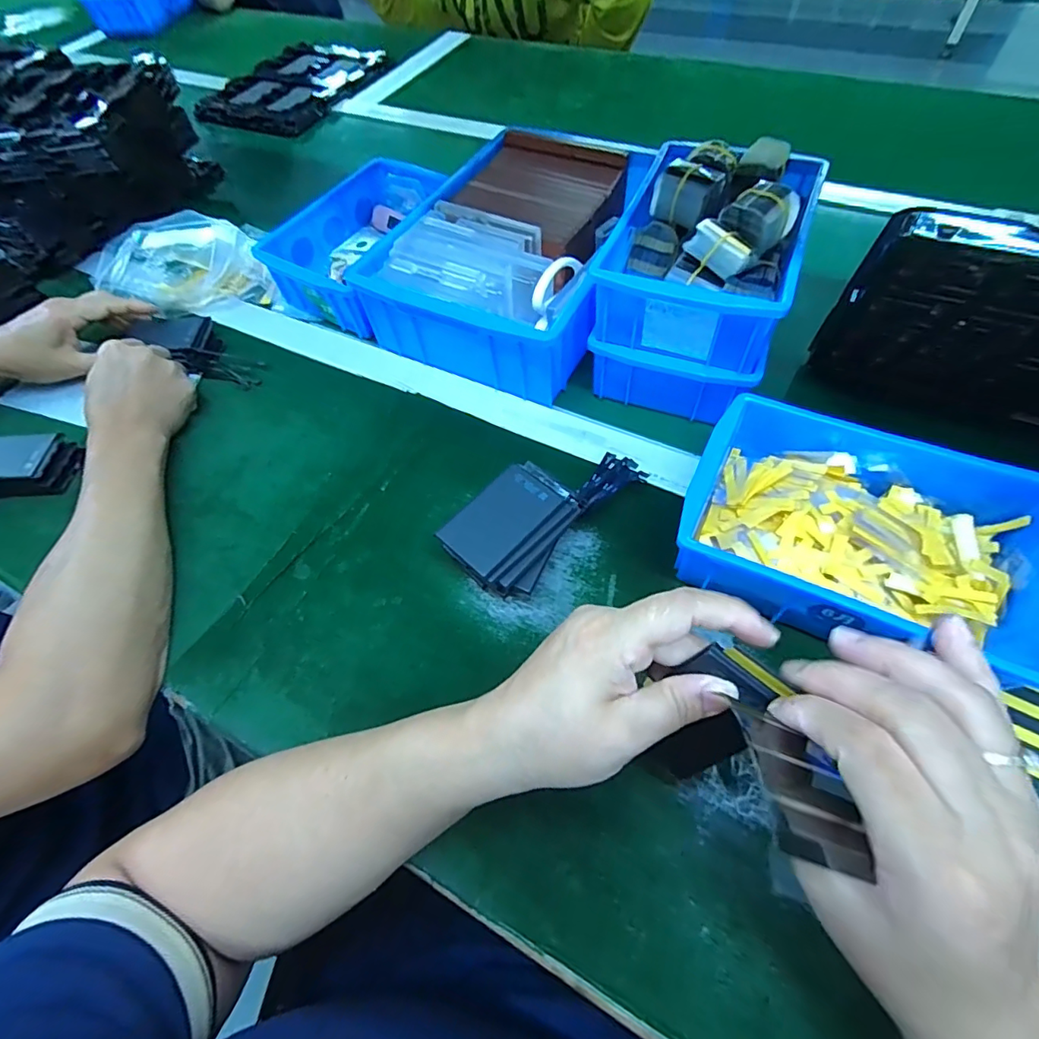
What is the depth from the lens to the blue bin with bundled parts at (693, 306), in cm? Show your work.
Edges: (799, 153), (741, 375)
Real size across the view: about 17.5 cm
Apparent size = sqrt((799 - 741)^2 + (375 - 153)^2) = 229 px
Focal length: about 510 px
Depth = focal length * real size / apparent size = 510 * 17.5 / 229 = 39.0 cm
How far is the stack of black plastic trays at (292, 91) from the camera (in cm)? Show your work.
Edges: (195, 117), (391, 61)
Real size across the view: about 33.8 cm
Apparent size = sqrt((391 - 195)^2 + (117 - 61)^2) = 204 px
Depth = focal length * real size / apparent size = 510 * 33.8 / 204 = 84.5 cm
